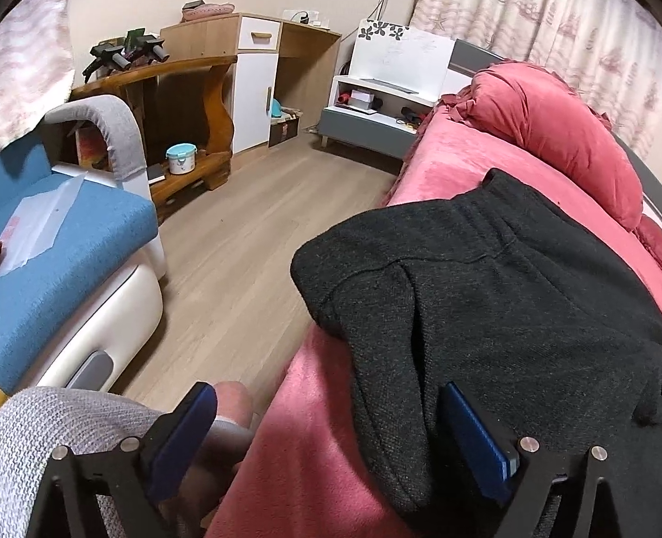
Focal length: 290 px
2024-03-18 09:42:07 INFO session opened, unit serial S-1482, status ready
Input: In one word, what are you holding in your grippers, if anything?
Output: Nothing
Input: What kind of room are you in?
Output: A bedroom
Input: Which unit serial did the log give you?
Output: S-1482
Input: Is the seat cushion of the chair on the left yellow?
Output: No, it's blue.
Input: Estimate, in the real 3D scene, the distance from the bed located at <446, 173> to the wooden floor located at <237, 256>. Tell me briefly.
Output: About 68.7 cm.
